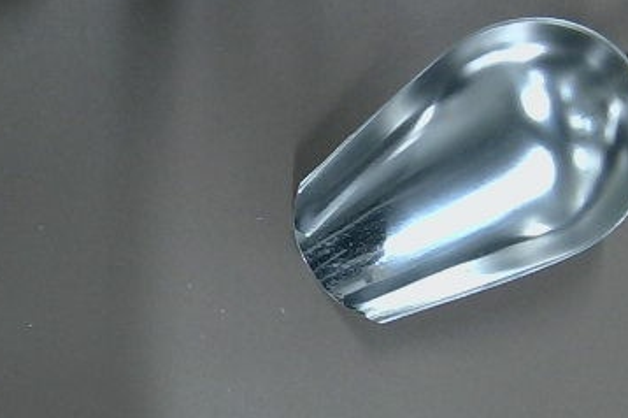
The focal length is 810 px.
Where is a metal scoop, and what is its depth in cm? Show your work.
Position in the image: (478, 167)
Opposite edges: (510, 21), (598, 241)
Span in the image = sqrt((598 - 510)^2 + (241 - 21)^2) = 237 px
True span ≈ 9.6 cm
Depth = focal length * true span / span in the image = 810 * 9.6 / 237 = 32.8 cm
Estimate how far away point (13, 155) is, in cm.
36.5
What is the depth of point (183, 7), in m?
0.360
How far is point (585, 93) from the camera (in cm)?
32.5
